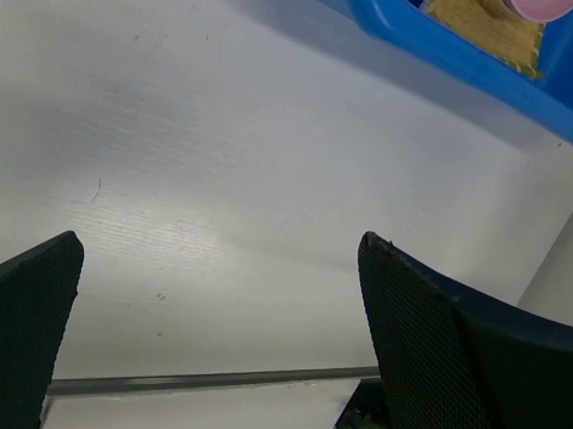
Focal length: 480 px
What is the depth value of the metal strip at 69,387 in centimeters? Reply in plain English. Its depth is about 38.5 cm.
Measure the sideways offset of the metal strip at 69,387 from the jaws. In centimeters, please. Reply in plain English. Something like 12.9 cm to the left.
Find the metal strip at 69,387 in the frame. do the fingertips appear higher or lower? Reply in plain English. In the frame, the fingertips appear higher than the metal strip at 69,387.
